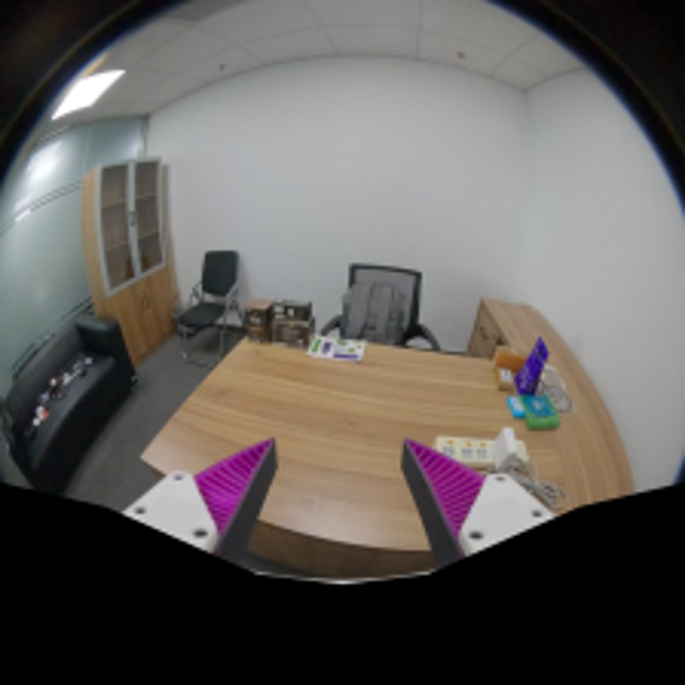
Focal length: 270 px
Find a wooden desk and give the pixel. x=337, y=414
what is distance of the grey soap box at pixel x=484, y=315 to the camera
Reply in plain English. I don't see any grey soap box in this image.
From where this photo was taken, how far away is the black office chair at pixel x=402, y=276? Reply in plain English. About 1.44 metres from the camera.
